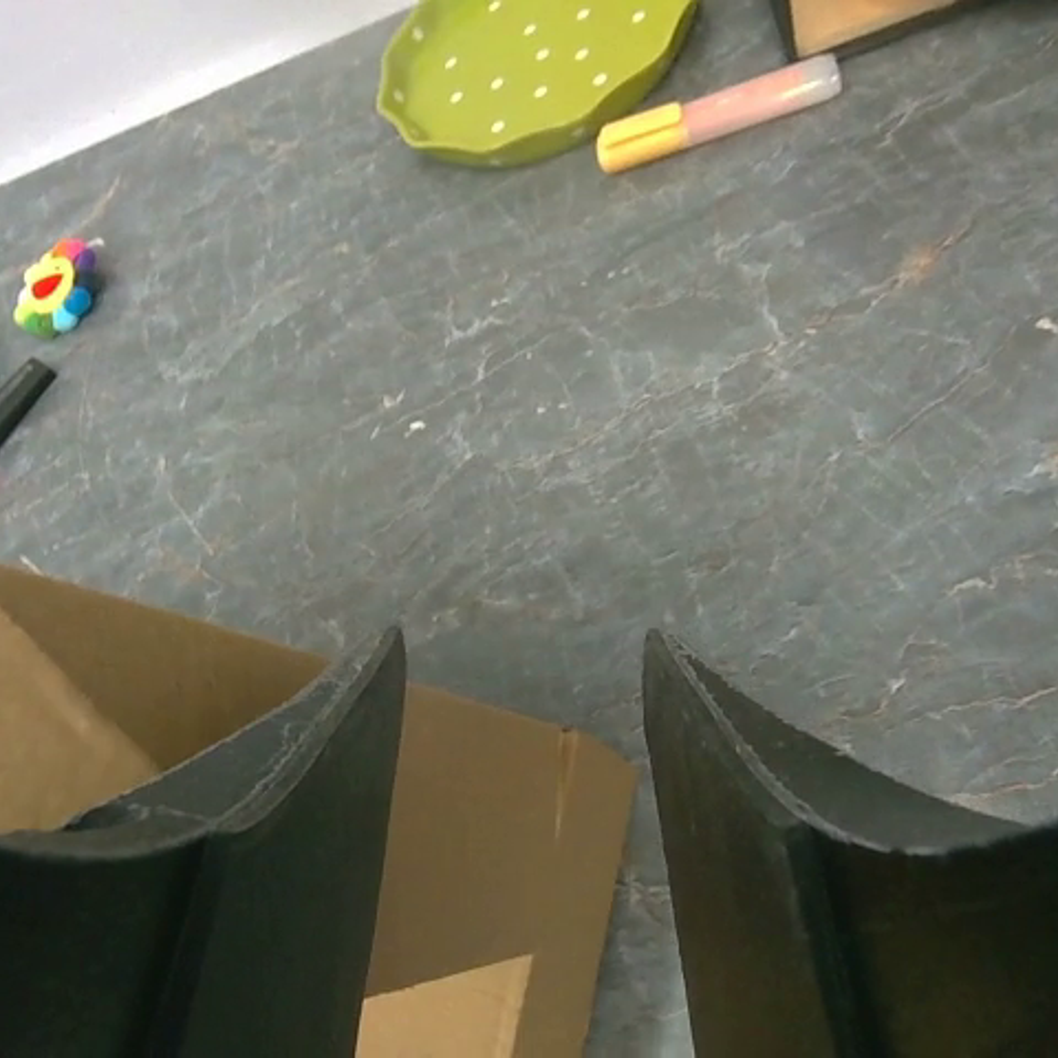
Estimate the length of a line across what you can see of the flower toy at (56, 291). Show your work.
Actual span: about 7.1 cm
Opposite edges: (44, 338), (72, 238)
Span in pixels = sqrt((72 - 44)^2 + (338 - 238)^2) = 104 px
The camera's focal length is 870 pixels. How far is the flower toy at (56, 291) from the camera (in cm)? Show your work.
Depth = focal length * actual span / span in pixels = 870 * 7.1 / 104 = 59.4 cm
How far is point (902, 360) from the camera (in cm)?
33.5
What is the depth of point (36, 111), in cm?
66.6
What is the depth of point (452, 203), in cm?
47.6
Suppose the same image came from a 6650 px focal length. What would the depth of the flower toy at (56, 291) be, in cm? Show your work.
Depth = focal length * actual span / span in pixels = 6650 * 7.1 / 104 = 454.0 cm
